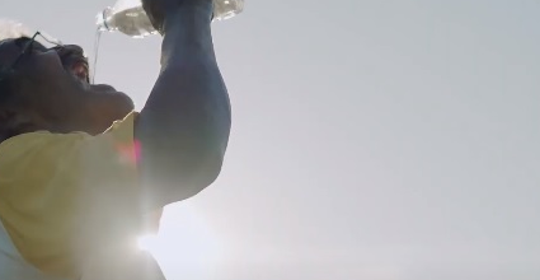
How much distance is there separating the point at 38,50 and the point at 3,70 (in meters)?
0.13

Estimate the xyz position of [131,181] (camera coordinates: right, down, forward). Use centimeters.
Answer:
(-32, 10, 250)

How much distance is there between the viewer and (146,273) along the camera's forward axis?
2.72 m

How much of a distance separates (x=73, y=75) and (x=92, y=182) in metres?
0.79

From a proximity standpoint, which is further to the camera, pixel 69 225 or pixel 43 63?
pixel 43 63

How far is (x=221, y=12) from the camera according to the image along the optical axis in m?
3.73

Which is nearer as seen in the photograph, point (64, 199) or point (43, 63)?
point (64, 199)

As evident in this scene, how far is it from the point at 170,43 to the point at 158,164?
0.41m

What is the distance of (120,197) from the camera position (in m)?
2.49

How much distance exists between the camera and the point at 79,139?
2.58 m

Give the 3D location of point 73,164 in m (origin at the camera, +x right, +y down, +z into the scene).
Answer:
(-0.46, 0.06, 2.48)

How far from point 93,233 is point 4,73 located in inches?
34.2

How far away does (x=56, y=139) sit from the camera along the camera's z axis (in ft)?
8.46

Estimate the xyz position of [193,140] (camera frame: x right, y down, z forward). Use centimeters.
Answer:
(-18, 0, 254)

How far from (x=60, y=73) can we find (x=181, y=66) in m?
0.60

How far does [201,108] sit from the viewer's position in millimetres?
2579

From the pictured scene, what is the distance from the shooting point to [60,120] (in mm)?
3104

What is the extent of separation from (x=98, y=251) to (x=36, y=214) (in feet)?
0.60

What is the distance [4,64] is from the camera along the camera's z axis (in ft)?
10.4

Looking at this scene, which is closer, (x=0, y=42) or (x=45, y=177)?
(x=45, y=177)

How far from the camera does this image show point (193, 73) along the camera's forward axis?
8.73 ft
